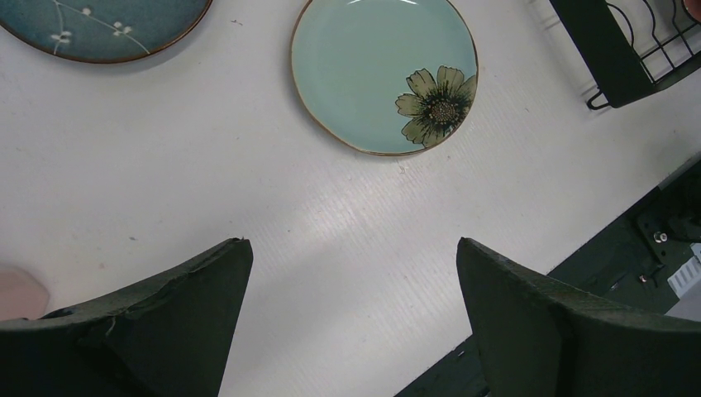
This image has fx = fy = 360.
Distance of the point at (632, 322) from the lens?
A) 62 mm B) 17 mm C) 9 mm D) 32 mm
A
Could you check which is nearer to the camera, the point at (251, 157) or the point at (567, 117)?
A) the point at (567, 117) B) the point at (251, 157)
B
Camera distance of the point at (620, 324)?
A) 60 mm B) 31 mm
A
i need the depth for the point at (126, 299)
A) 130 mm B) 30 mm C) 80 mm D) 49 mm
C
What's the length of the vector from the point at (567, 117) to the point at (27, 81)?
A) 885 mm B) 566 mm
B
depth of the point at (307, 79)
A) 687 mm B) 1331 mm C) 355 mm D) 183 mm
C
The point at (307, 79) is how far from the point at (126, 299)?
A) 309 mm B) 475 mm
A
